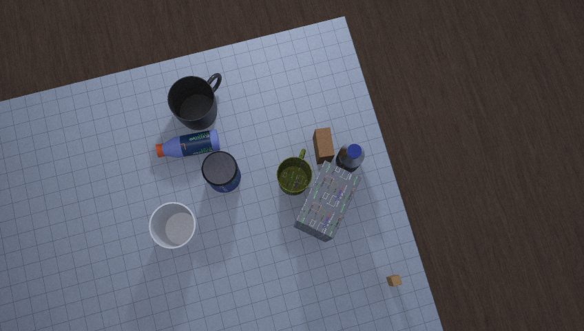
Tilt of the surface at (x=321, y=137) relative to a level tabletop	0 degrees
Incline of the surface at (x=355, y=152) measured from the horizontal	0 degrees
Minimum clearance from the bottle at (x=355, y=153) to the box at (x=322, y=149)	1.0cm
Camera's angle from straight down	11 degrees
